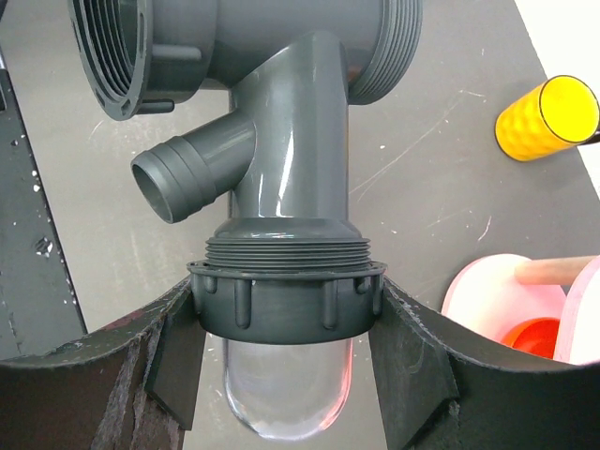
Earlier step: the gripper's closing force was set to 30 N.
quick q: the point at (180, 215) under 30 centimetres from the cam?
Yes
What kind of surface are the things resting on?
They are on a plain grey surface with some light scratches.
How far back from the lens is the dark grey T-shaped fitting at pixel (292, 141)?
11.5 centimetres
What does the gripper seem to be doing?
It seems to be gripping or handling a grey plastic pipe fitting by the ribbed ring above its clear, rounded end.
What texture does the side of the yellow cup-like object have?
A dimpled, bumpy pattern
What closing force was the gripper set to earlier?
30 N
